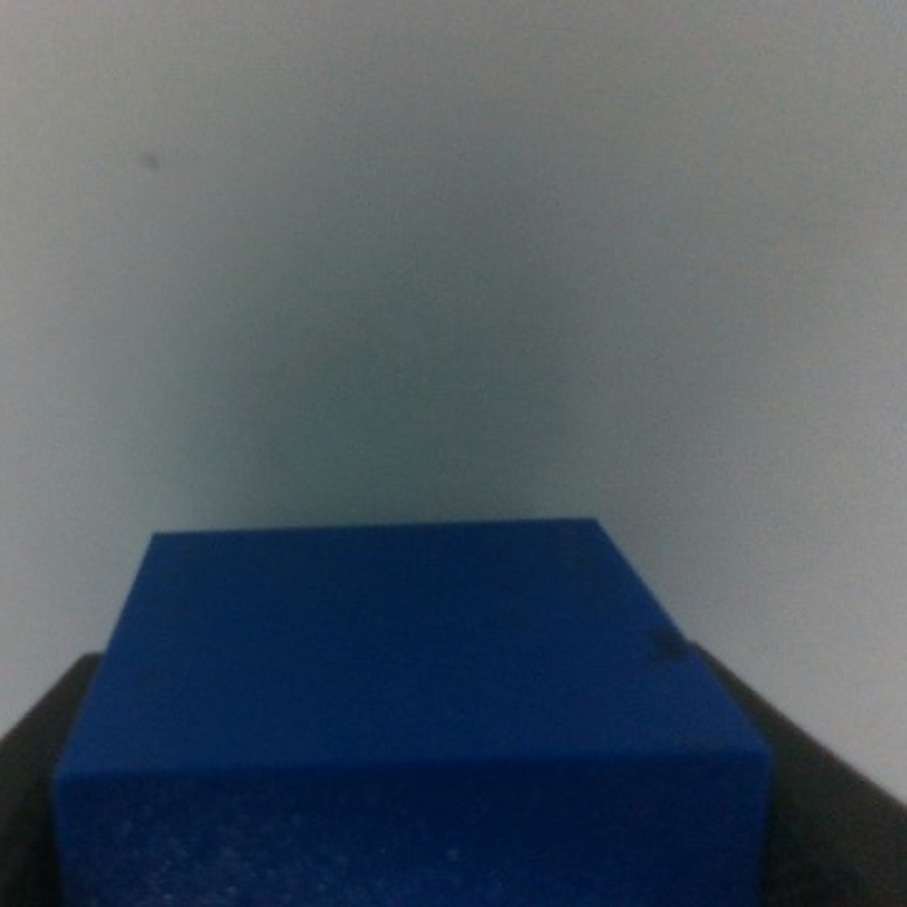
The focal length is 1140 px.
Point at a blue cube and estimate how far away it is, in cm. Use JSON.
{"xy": [411, 716], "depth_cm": 9.5}
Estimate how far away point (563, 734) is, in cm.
9.3
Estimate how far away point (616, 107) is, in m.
0.127
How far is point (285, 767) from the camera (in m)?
0.088
